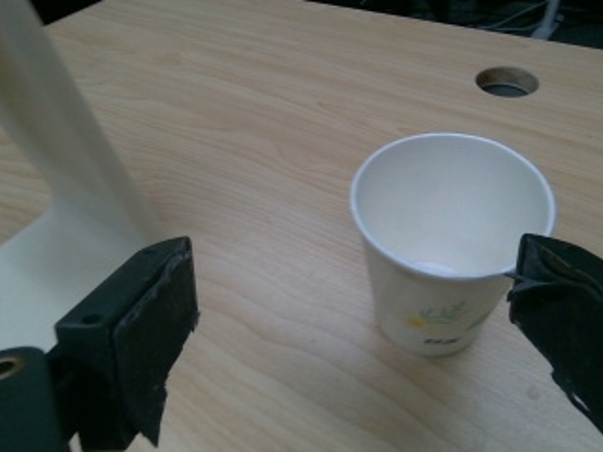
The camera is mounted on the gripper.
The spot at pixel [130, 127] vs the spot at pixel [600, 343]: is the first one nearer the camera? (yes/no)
no
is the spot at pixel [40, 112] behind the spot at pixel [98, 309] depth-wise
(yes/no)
yes
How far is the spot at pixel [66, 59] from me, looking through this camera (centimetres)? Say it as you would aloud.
forty-six centimetres
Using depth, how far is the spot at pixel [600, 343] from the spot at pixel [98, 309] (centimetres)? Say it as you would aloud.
eight centimetres
